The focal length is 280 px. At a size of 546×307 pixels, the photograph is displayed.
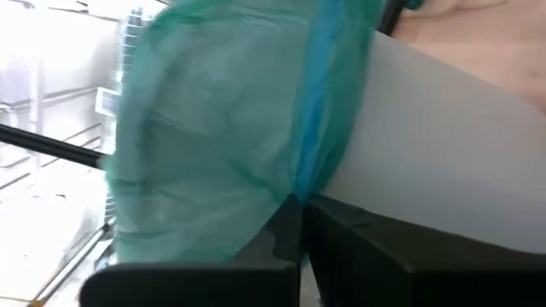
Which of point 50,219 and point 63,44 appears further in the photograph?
point 50,219

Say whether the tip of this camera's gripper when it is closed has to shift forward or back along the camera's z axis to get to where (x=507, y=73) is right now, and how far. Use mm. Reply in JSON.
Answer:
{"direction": "forward", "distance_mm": 180}

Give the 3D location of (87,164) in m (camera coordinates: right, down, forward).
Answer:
(-0.489, 0.023, 0.719)

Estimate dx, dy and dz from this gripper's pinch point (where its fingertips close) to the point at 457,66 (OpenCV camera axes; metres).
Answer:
(0.235, -0.137, 0.258)

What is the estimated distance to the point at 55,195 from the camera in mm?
3555

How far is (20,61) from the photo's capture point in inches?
104.47

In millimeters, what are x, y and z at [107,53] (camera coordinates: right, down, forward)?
(-2333, -1435, 3847)

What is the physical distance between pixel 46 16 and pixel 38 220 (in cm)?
238.9

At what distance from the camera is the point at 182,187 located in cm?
11.4

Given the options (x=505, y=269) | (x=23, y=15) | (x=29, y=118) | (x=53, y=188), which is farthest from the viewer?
(x=53, y=188)

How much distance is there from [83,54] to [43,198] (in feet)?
6.075

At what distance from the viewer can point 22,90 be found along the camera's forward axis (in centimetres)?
276.1

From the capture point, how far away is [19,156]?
2947 mm

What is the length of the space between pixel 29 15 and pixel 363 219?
3685 mm

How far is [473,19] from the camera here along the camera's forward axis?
14.41 inches

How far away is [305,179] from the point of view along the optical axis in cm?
10.6

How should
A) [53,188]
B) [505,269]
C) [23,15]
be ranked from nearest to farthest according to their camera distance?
[505,269], [23,15], [53,188]

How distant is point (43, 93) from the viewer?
3022 millimetres

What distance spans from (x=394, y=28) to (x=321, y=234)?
650mm

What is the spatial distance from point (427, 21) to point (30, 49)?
3567mm

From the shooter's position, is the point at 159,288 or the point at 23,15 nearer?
the point at 159,288

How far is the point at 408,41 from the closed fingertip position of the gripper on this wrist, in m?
0.535

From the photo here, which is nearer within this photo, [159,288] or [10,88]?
[159,288]

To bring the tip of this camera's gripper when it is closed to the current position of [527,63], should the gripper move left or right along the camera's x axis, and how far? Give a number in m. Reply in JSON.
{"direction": "right", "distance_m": 0.241}

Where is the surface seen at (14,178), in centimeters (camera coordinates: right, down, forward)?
(-281.2, 25.1, 296.2)

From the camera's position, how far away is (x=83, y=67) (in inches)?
137.10

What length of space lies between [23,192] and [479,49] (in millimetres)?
4171
